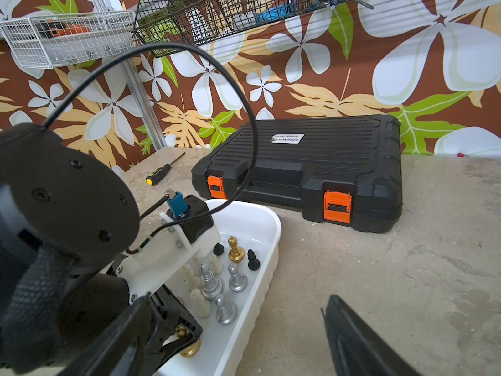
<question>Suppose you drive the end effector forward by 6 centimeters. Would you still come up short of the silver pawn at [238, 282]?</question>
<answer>Yes</answer>
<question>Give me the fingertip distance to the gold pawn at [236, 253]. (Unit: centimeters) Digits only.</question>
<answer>23</answer>
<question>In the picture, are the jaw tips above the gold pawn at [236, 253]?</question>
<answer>No</answer>
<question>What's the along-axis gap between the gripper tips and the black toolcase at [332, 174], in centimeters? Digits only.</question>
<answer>23</answer>
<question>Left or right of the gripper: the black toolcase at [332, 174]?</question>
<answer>right</answer>
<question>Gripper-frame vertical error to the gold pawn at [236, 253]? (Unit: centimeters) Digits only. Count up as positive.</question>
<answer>-14</answer>
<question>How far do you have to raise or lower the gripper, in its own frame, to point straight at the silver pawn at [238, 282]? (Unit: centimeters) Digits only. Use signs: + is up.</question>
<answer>-15</answer>
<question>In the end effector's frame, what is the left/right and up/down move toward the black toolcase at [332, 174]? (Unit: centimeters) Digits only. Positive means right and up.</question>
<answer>14, -4</answer>
